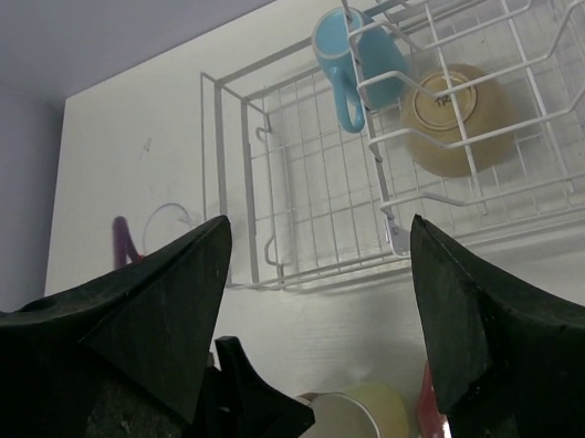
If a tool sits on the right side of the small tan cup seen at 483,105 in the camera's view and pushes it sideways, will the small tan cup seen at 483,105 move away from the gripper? no
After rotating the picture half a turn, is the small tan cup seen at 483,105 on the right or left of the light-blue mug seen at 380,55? left
